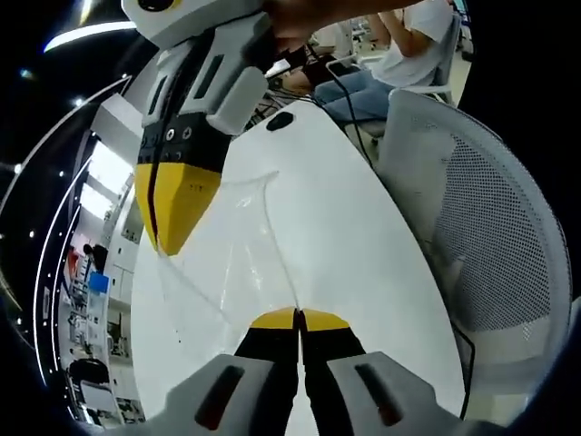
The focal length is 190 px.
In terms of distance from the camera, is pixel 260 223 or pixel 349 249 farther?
pixel 260 223

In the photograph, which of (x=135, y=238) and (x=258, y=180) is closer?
(x=258, y=180)

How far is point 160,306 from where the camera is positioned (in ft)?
1.66

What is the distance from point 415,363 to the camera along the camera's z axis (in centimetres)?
17.3

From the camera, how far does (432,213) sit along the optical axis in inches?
9.59

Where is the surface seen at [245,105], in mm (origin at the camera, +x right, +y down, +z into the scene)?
(-24, -54, 78)

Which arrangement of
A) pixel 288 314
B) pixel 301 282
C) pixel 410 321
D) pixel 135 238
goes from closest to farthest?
pixel 288 314 < pixel 410 321 < pixel 301 282 < pixel 135 238

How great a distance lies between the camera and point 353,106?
735 millimetres

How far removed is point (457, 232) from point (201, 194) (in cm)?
29.2

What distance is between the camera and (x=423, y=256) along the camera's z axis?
239mm

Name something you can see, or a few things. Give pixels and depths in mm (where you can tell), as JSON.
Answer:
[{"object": "white table", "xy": [362, 226], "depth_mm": 313}, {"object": "grey mesh chair", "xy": [489, 245]}, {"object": "person", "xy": [399, 55]}, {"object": "clear plastic zip bag", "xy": [239, 250]}]

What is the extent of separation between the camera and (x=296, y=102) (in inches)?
25.34

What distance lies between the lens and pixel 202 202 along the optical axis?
8.9 cm

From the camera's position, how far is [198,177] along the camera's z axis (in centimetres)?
8.0

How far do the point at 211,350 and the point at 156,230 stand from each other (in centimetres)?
39.6

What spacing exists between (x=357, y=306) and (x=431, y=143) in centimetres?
25.9

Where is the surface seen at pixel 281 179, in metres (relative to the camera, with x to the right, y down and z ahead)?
(-0.036, -0.098, 0.464)

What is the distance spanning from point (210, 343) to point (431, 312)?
0.44 meters
